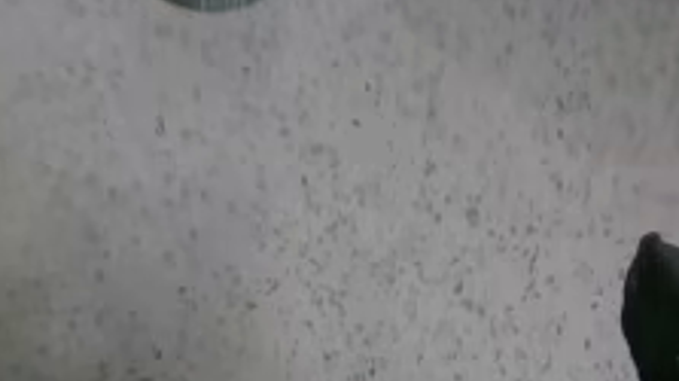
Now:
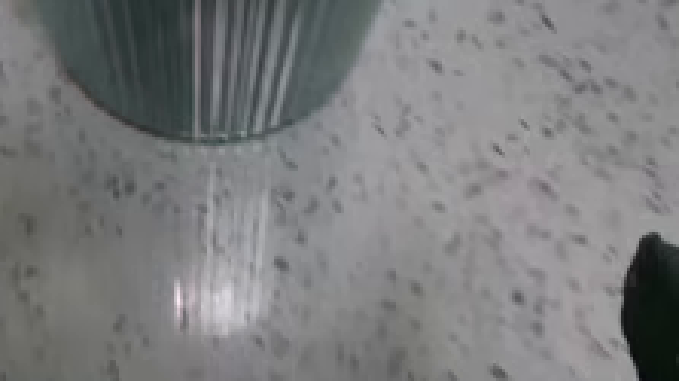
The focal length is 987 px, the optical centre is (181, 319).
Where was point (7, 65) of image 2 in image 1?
out of view
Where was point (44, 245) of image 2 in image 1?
[124, 62]
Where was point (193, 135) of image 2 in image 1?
[202, 9]
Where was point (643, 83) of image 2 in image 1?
out of view
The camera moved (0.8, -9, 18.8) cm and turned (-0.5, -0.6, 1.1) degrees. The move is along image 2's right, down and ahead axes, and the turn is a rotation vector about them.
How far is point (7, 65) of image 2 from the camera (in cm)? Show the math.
In image 1: out of view, so can't triangulate
Depth ≈ 21.8 cm
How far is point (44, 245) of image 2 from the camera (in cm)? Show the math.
In image 1: (124, 62)
Lens distortion: small
Corrected for the turn = (124, 62) rotated by (0.5, 0.6, -1.1) degrees = (129, 54)
Parallax in y = 54 - 245 = -191 px
Pixels from centre = 54 - 319 = -265 px
Depth = (focal length * move down - pixels from centre * move ahead) / parallax = (987 * (-9) - (-265) * 18.8) / (-191) = (-8883 - (-4982)) / (-191) = -3901 / (-191) = 20.4 cm
